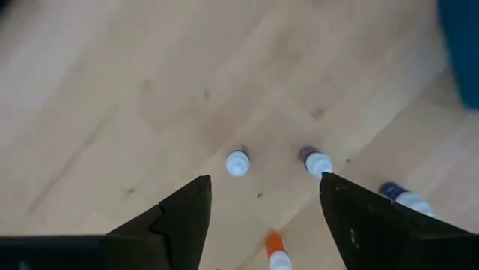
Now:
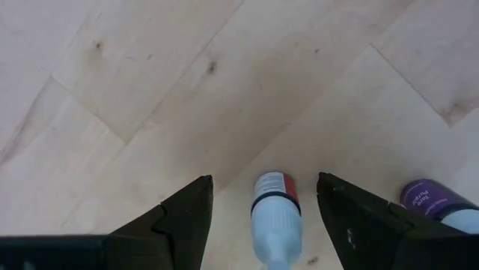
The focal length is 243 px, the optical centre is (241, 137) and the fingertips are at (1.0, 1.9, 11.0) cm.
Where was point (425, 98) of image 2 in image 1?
[304, 108]
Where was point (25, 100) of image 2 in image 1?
[101, 115]
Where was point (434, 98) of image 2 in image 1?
[307, 107]
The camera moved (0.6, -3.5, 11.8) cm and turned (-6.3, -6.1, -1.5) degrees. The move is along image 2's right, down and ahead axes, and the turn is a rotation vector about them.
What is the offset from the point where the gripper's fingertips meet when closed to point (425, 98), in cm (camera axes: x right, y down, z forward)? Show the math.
Match in image 1: (304, 108)
Lens distortion: small
Without the rotation = (304, 108) rotated by (6.3, 6.1, 1.5) degrees = (335, 81)
Shift in x = 335 - 425 = -90 px
Pixels from centre = 335 - 241 = 94 px
Depth = (focal length · move right - pixels from centre · move ahead) / shift = (243 · 0.6 - 94 · 11.8) / (-90) = (145.8 - 1109.2) / (-90) = -963.4 / (-90) = 10.7 cm
Right of the camera = (x - centre x) · depth / focal length = (425 - 241) · 10.7 / 243 = 8.1 cm
Down from the camera = (y - centre y) · depth / focal length = (98 - 137) · 10.7 / 243 = -1.7 cm
Offset = (right, down, depth) - fingertips = (8.1, -1.7, 10.7) - (1.0, 1.9, 11.0) = (7.1, -3.6, -0.3) cm
Would closing now pinch that exact spot? no
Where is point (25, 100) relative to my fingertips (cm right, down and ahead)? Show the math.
Match in image 1: (101, 115)
Lens distortion: small
Without the rotation = (101, 115) rotated by (6.3, 6.1, 1.5) degrees = (133, 86)
Shift in x = 133 - 25 = 108 px
Pixels from centre = 133 - 241 = -108 px
Depth = (focal length · move right - pixels from centre · move ahead) / shift = (243 · 0.6 - (-108) · 11.8) / 108 = (145.8 - (-1274.4)) / 108 = 1420.2 / 108 = 13.2 cm
Right of the camera ≈ -11.9 cm
Down from the camera ≈ -2.1 cm
Offset = (right, down, depth) - fingertips = (-11.9, -2.1, 13.2) - (1.0, 1.9, 11.0) = (-12.9, -4.0, 2.2) cm
Would closing now pinch that exact spot? no
